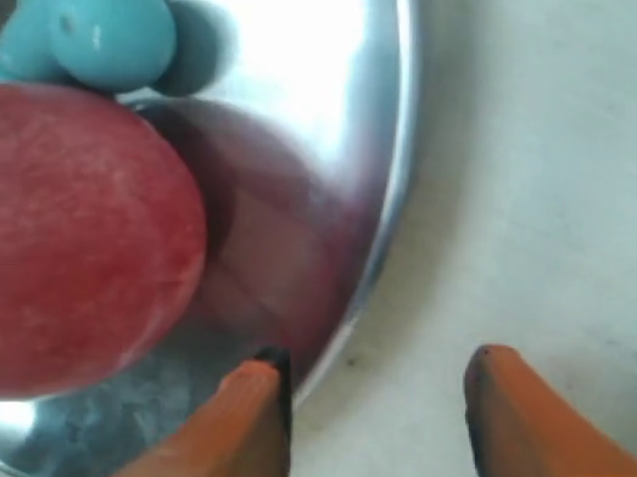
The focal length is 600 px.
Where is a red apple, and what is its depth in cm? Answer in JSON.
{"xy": [104, 220], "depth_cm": 13.7}
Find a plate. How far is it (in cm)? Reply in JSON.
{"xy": [285, 99], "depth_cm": 16.4}
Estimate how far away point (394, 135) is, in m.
0.144
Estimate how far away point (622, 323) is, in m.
0.142
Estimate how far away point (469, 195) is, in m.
0.152
